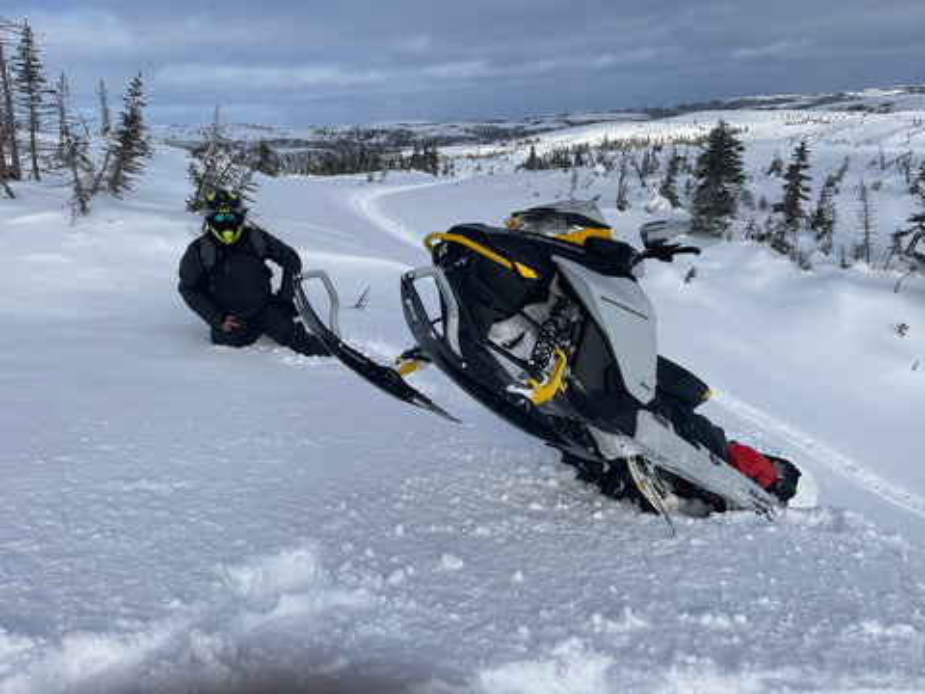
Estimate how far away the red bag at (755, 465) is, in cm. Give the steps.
Opposite edges: (727, 447), (775, 479)
Real size ≈ 30.3 cm
Size in the image = √((775 - 727)² + (479 - 447)²) = 58 px
Focal length ≈ 620 px
Depth = focal length · real size / size in the image = 620 · 30.3 / 58 = 323.9 cm
